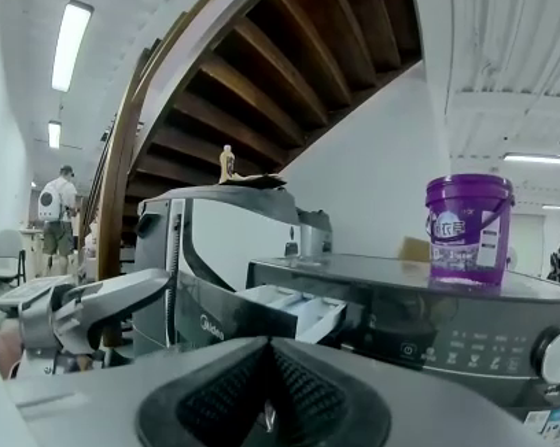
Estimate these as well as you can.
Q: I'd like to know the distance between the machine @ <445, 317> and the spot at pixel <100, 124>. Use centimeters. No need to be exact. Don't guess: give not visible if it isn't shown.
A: Around 419 cm
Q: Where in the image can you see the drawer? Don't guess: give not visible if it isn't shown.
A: <293, 299>
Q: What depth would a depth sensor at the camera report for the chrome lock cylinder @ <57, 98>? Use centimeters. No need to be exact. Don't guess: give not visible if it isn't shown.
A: not visible
